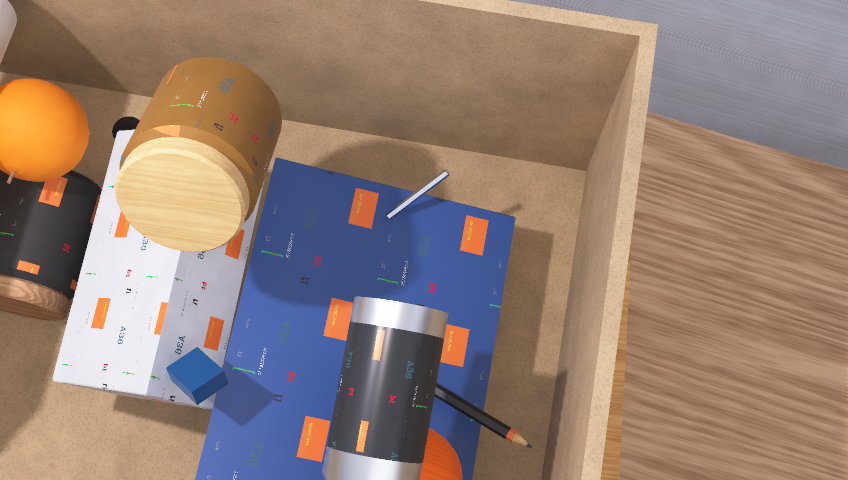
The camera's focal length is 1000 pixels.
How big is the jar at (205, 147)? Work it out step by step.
Actual size ≈ 12.1 cm
Edges: (155, 242), (248, 69)
Size in pixels = √((248 − 155)² + (242 − 69)²) = 196 px
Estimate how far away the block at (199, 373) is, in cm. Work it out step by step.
Actual size ≈ 2.6 cm
Edges: (180, 387), (215, 363)
Size in pixels = √((215 − 180)² + (387 − 363)²) = 42 px
Depth = focal length × actual size / size in pixels = 1000 × 2.6 / 42 = 61.9 cm
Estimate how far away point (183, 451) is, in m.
0.74
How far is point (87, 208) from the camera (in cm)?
74.6
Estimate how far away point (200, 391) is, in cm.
62.1
